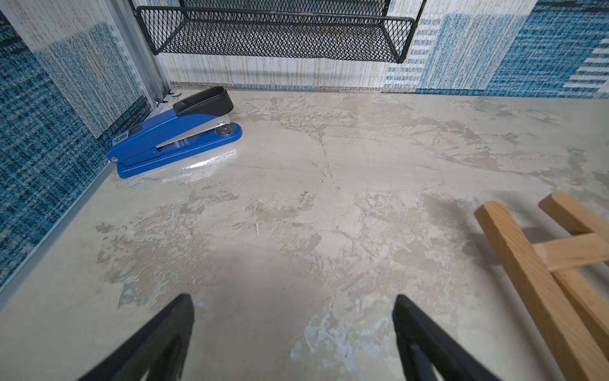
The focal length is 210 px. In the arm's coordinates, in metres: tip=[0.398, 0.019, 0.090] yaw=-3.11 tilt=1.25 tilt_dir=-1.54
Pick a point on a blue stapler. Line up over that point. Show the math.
Blue stapler: at (191, 129)
Spot straight below the gripper: (293, 343)
Gap right in the picture ≈ -0.125 m
Gap up in the picture ≈ 0.196 m
Picture right, in the arm's axes = (cos(yaw), sin(yaw)) = (cos(-3.11), sin(-3.11)) = (-1.000, -0.032)
Picture up, in the arm's axes = (-sin(yaw), cos(yaw)) = (0.032, -1.000)
Move = gap right * picture right + gap up * picture up = -0.125 * (-1.000, -0.032) + 0.196 * (0.032, -1.000) = (0.131, -0.192) m
Target = tip + move = (0.398, 0.019) + (0.131, -0.192) = (0.529, -0.173) m
Distance to move = sqrt(0.131^2 + (-0.192)^2) = 0.232 m
Lined up already (within 0.02 m)? 0.232 >= 0.02, so no
